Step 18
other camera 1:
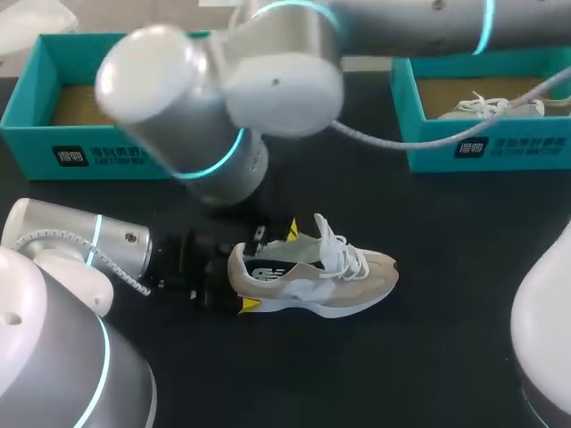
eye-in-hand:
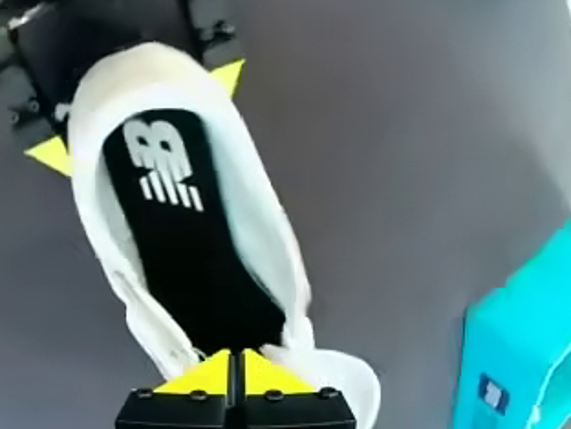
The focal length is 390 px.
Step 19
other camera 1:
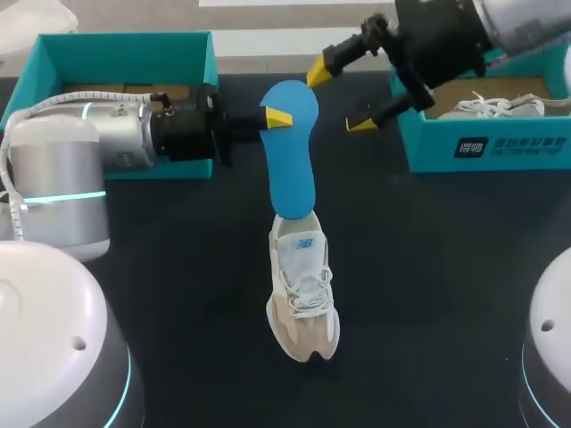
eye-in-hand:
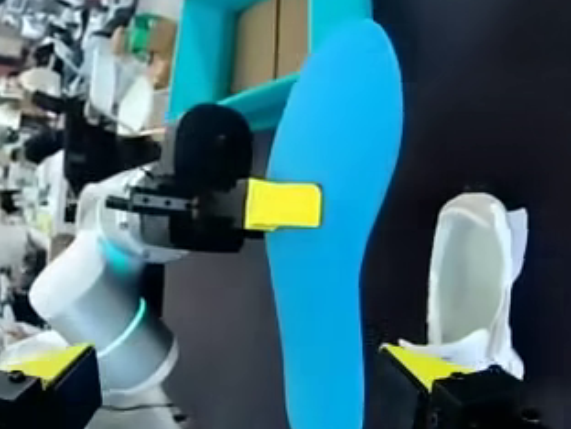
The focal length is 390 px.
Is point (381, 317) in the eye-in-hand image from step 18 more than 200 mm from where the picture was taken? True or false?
true

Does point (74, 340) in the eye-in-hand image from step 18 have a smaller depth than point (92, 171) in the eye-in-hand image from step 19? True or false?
true

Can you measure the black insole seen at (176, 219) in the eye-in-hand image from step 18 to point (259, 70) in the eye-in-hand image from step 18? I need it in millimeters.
114 mm

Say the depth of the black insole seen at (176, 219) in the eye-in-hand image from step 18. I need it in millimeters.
207 mm

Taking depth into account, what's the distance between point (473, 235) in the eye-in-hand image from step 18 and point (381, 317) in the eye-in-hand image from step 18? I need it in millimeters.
138 mm

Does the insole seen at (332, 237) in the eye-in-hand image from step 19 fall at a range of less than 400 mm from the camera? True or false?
true

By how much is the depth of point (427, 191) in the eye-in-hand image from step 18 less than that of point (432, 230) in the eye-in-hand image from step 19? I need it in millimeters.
116 mm

